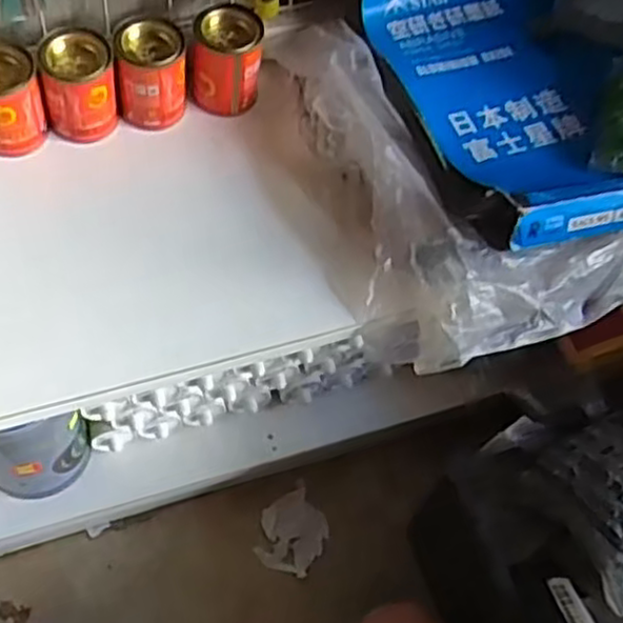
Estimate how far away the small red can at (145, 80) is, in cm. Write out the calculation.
Edges: (150, 16), (149, 130)
Real size ≈ 9.1 cm
Size in the image = √((150 − 149)² + (130 − 16)²) = 114 px
Focal length ≈ 760 px
Depth = focal length × real size / size in the image = 760 × 9.1 / 114 = 60.7 cm
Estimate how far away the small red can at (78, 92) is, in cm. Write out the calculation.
Edges: (71, 27), (83, 144)
Real size ≈ 9.2 cm
Size in the image = √((83 − 71)² + (144 − 27)²) = 118 px
Depth = focal length × real size / size in the image = 760 × 9.2 / 118 = 59.3 cm
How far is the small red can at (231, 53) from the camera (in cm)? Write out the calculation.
Edges: (230, 3), (219, 116)
Real size ≈ 9.2 cm
Size in the image = √((230 − 219)² + (116 − 3)²) = 114 px
Depth = focal length × real size / size in the image = 760 × 9.2 / 114 = 61.3 cm
